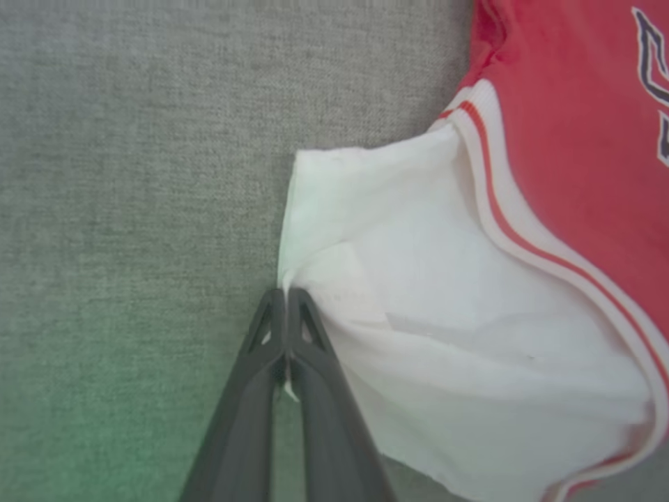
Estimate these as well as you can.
Prompt: Need the farther of the surface at <321, 96> and the surface at <566, 192> from the camera.
[1] the surface at <321, 96>
[2] the surface at <566, 192>
Response: 2

Prompt: How far away from the viewer does the sleeve near <439, 314> sit?
[1] 8.8 in
[2] 4.1 in
Response: 2

Prompt: Tell me the distance from the viewpoint to the surface at <79, 160>.
[1] 8.3 in
[2] 13.6 in
[3] 5.1 in
[4] 3.1 in
Response: 4

Prompt: Compute the norm of the vector from the surface at <79, 160> to the sleeve near <439, 314>.
[1] 4.2 in
[2] 2.0 in
Response: 1

